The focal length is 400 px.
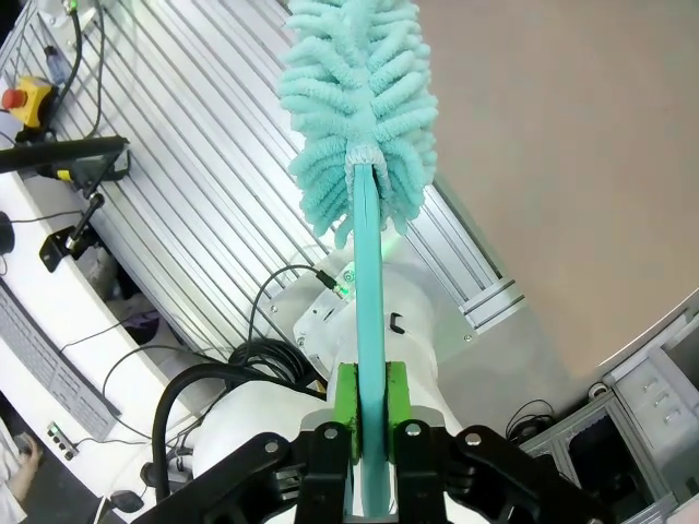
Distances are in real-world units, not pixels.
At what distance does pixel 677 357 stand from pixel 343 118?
181.5cm

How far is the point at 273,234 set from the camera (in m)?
0.567

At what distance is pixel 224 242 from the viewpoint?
57.6 cm

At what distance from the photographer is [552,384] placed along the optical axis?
54.55 inches

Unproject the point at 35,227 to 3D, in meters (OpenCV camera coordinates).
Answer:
(-0.515, -0.078, 0.539)

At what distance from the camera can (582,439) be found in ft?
4.413

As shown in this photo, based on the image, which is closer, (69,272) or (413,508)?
(413,508)

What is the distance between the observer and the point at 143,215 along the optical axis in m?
0.590

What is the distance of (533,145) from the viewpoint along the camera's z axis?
342 millimetres

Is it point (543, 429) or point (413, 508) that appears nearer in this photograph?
point (413, 508)

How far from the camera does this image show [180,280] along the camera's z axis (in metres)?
0.616

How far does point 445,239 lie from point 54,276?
630 millimetres

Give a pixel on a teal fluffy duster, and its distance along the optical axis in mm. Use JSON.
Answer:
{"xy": [356, 108], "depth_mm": 128}

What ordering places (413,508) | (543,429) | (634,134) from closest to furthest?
(413,508) < (634,134) < (543,429)

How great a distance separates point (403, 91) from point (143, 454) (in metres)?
0.772

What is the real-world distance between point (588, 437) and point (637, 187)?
1466 mm

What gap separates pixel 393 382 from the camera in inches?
5.04

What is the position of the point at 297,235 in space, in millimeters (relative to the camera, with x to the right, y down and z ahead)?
(-58, -54, 566)
